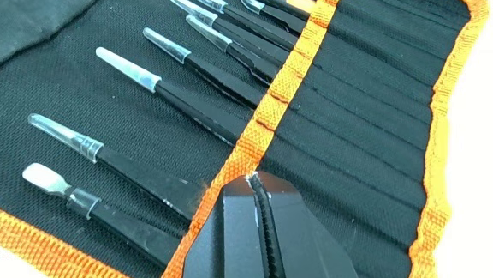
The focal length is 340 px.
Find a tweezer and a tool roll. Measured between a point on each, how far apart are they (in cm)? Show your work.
Tweezer: at (144, 237), depth ≈ 9.7 cm
Tool roll: at (347, 124), depth ≈ 13.3 cm
Offset in the image plane ≈ 8.1 cm
Depth offset = 13.3 - 9.7 = 3.6 cm
Straight-line distance = √(offset in the image plane² + depth offset²) = √(8.1² + 3.6²) = 8.9 cm
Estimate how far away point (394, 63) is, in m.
0.158
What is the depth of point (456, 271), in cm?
10.9
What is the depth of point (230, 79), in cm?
13.2
